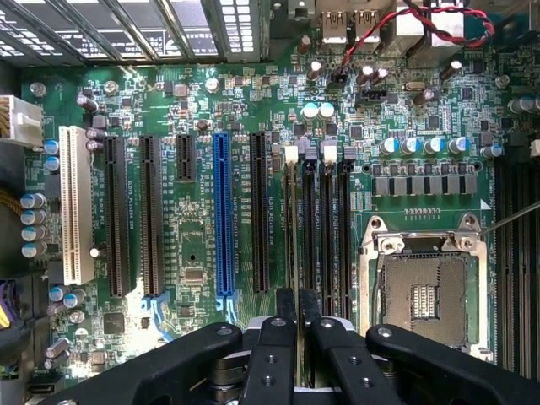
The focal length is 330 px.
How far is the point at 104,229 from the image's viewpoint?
19.4 cm

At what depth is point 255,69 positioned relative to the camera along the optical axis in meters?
0.20

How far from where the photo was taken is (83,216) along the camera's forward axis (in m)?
0.18

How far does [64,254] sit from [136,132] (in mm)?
78

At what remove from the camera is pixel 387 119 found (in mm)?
196

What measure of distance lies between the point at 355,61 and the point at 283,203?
9.4 centimetres

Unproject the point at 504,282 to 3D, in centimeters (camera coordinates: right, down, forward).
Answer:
(14.3, 4.6, 19.9)

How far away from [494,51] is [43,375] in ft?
1.08

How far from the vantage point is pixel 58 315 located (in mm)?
194

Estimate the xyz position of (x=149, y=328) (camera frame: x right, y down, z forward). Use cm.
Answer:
(-7.1, 7.3, 19.6)

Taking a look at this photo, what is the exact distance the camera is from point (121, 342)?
7.71 inches

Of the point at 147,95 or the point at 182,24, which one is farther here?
the point at 147,95

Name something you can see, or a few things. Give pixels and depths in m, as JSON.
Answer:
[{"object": "ram", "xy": [288, 245], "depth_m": 0.196}]

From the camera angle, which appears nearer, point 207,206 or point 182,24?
point 182,24

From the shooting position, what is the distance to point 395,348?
0.312 ft

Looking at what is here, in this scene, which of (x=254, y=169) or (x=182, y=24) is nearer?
(x=182, y=24)

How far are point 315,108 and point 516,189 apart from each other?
13.1cm

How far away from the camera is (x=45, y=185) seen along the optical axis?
0.19 m
